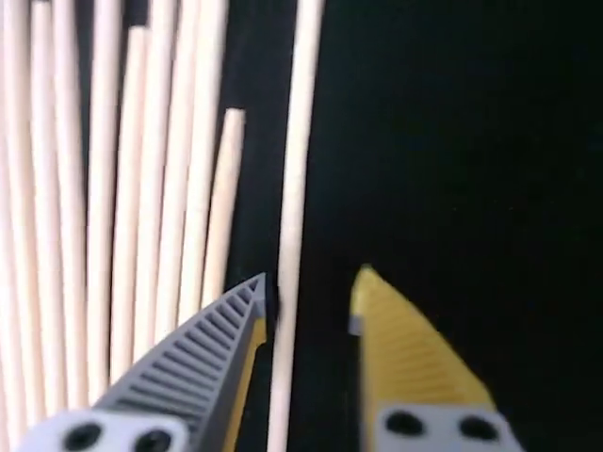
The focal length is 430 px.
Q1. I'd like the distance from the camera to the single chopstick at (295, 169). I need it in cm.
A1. 13.2 cm

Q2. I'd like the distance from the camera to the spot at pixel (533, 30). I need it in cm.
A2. 11.5 cm

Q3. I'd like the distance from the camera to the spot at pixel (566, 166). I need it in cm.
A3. 12.4 cm

